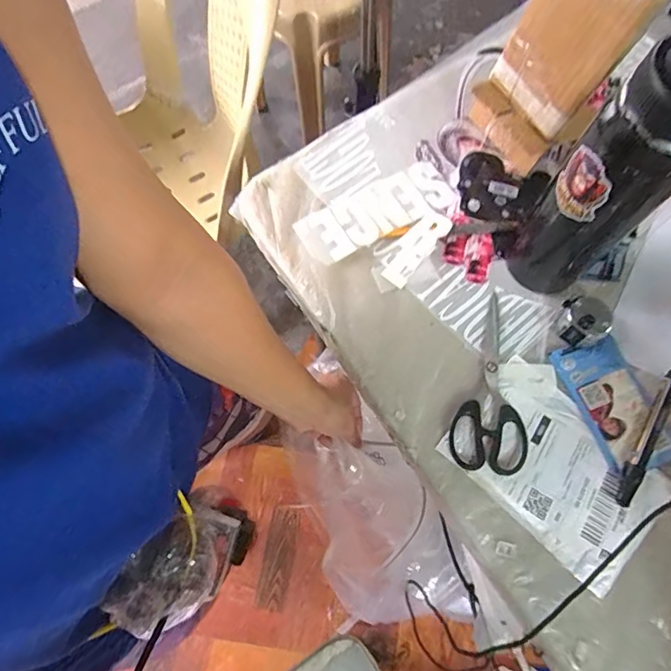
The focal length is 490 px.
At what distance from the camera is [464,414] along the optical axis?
475 mm

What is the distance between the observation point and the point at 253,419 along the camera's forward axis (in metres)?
0.723

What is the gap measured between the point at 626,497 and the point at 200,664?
1.053 meters

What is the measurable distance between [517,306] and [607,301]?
0.290 ft

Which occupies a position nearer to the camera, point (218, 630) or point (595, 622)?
point (595, 622)

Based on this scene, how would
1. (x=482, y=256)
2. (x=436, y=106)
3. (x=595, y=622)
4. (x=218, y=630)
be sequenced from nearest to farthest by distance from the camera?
(x=595, y=622)
(x=482, y=256)
(x=436, y=106)
(x=218, y=630)

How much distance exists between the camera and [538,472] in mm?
459

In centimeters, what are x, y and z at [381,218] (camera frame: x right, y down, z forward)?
(5.3, -13.1, 54.9)

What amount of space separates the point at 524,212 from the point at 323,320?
0.259 meters

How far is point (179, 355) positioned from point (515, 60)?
453mm

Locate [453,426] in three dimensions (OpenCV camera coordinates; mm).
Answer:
(115, 88, 472)

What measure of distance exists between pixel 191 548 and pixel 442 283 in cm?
35.8

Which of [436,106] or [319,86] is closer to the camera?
[436,106]

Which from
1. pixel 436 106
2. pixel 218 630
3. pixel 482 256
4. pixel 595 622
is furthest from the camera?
pixel 218 630

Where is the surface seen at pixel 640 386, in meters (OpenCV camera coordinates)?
(0.305, 0.051, 0.484)

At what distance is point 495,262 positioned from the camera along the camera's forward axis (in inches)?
21.10

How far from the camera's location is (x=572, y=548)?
437 millimetres

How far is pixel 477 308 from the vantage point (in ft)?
1.712

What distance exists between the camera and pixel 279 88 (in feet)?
5.438

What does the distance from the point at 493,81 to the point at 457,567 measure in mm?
593

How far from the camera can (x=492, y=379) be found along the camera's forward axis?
489 millimetres

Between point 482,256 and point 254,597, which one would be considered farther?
point 254,597

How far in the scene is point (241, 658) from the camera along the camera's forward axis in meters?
1.095
